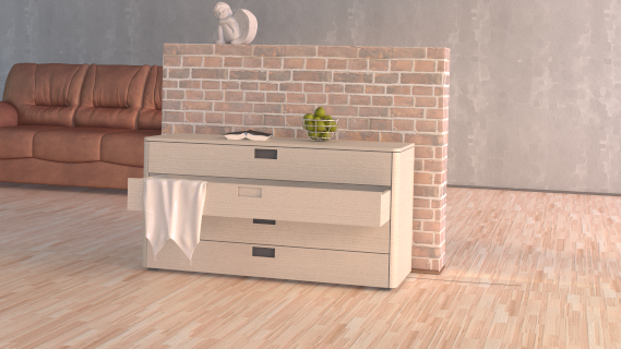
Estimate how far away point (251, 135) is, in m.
4.435
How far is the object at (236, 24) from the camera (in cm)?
486.4
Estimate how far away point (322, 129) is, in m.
4.370
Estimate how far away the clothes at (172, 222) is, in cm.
415.6
